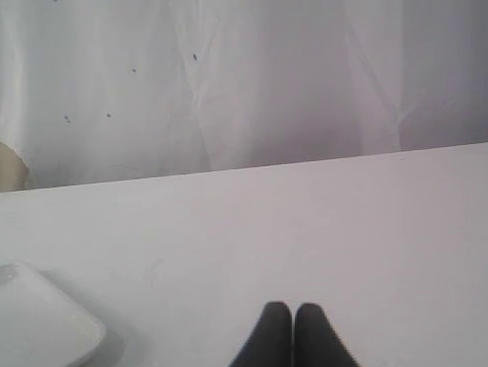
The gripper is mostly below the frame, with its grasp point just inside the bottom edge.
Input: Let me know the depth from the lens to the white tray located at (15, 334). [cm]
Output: 46.0 centimetres
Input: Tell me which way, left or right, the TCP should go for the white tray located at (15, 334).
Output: left
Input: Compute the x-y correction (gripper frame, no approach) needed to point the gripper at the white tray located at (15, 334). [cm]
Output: left: 24.6 centimetres, then down: 18.5 centimetres
